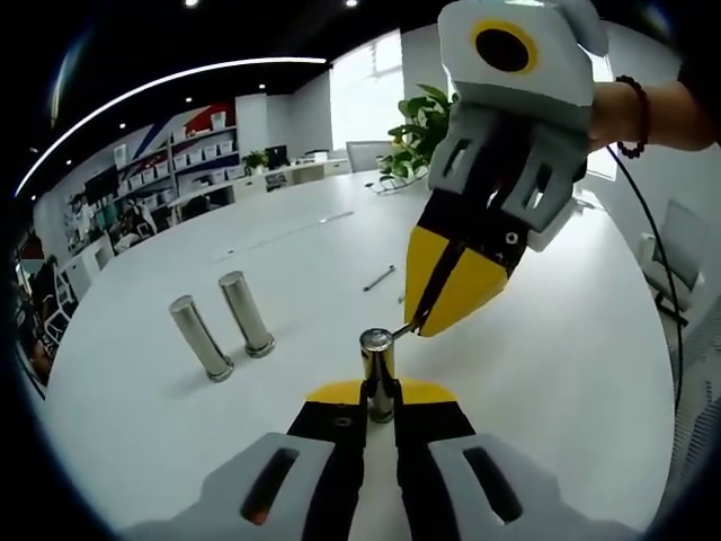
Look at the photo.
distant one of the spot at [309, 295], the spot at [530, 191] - The spot at [309, 295].
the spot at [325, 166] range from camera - 297.3 centimeters.
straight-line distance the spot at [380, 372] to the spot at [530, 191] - 10.4 centimeters.
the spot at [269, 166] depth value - 308.1 centimeters.
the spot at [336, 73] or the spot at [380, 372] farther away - The spot at [336, 73].
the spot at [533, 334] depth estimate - 16.1 centimeters.
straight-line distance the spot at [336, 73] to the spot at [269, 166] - 221.2 centimeters.
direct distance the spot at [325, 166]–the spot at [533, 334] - 330.1 centimeters.
